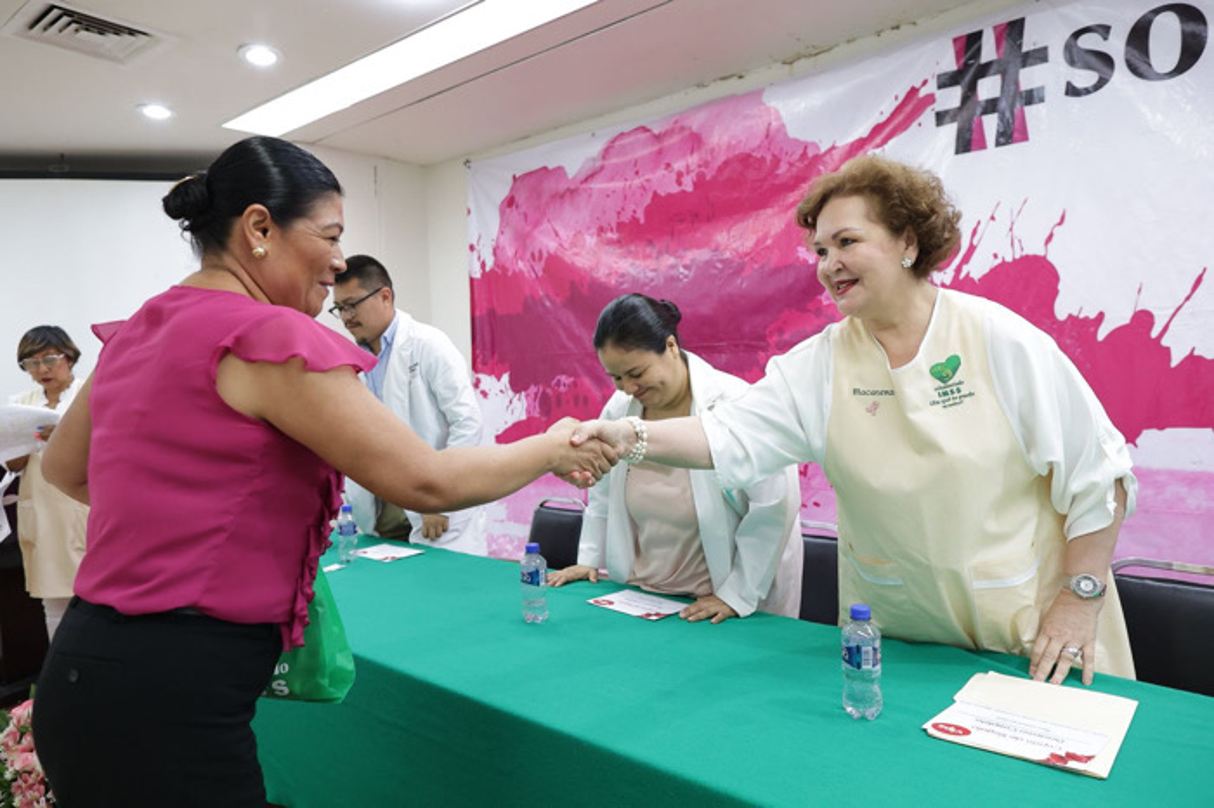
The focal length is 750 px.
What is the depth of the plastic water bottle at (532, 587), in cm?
180.5
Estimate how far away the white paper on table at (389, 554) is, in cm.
264.3
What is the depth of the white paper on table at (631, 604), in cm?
191.0
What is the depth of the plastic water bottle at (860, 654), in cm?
121.8
